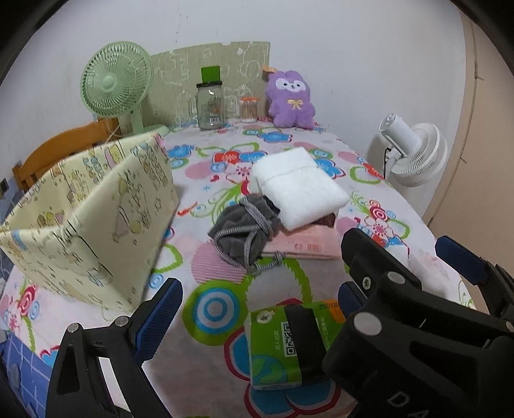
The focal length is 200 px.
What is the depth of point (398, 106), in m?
0.569
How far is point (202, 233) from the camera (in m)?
0.201
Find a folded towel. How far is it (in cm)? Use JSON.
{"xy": [299, 190], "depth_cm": 17.9}
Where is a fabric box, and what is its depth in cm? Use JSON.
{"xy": [96, 219], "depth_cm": 8.9}
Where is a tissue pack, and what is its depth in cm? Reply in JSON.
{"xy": [279, 347], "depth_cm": 9.8}
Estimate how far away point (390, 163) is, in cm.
59.1
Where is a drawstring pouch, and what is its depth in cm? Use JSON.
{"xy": [244, 228], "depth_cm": 15.5}
